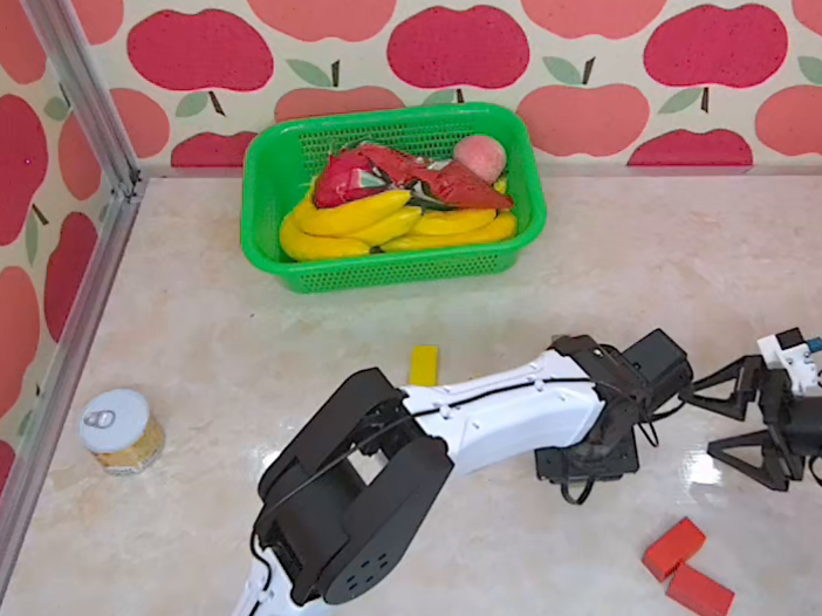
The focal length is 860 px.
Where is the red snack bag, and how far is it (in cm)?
(371, 171), 109.9 cm
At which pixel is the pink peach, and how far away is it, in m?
(485, 154), 1.156 m
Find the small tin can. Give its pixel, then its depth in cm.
(118, 426), 91.8 cm
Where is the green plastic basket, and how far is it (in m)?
(286, 151), 1.153 m
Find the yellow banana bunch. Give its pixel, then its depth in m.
(367, 225), 1.064 m
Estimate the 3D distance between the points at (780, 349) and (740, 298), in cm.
22.4
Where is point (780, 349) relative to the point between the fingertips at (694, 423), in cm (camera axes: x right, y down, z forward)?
8.8, -7.6, -0.1
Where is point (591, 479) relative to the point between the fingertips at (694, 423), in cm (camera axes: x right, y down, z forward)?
-11.5, 3.9, -7.1
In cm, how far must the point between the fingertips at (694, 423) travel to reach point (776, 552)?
16.2
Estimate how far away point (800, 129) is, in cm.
123.0
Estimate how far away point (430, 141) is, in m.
1.204
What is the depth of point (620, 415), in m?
0.691
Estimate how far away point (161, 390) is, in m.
1.019
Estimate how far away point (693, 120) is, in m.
1.213
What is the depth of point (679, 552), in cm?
87.2
